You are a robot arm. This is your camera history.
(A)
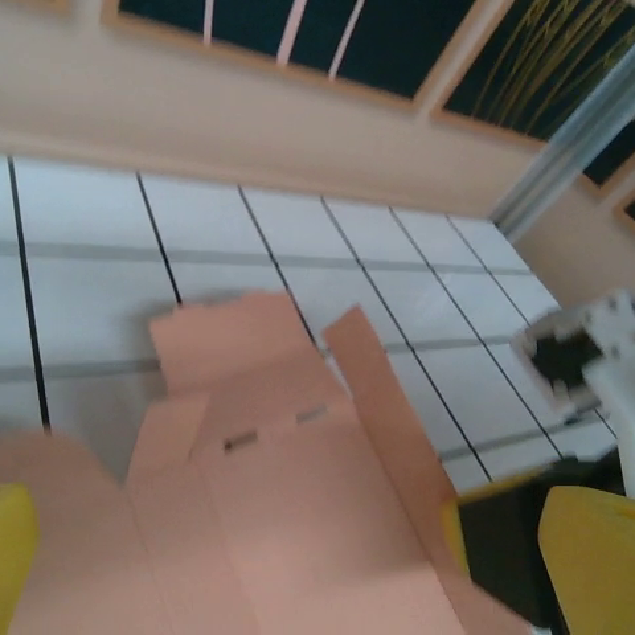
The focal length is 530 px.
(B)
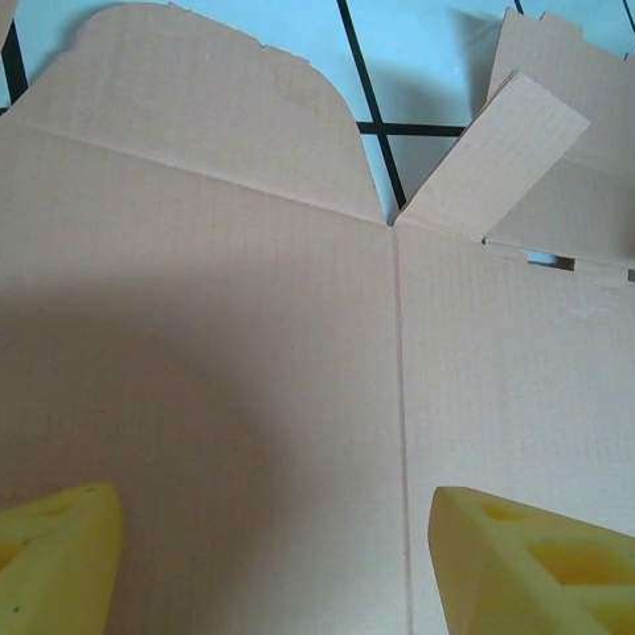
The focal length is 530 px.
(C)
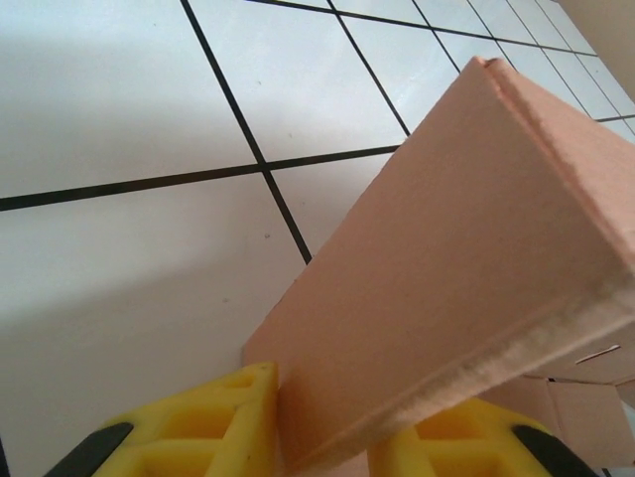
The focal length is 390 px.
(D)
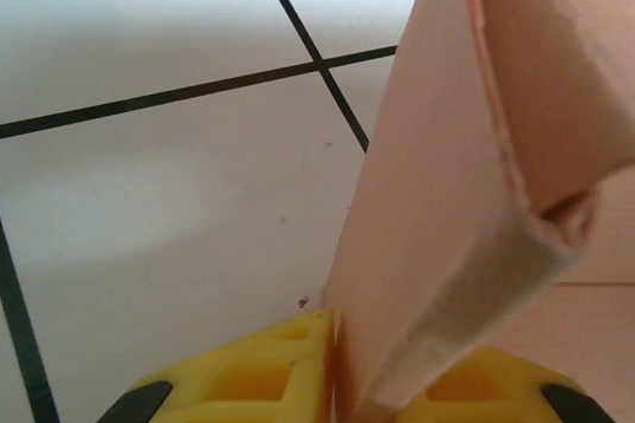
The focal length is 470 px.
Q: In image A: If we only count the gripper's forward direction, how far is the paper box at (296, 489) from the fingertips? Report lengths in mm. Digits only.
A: 142
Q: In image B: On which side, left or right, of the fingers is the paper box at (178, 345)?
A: left
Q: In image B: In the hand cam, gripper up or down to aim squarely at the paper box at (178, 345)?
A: up
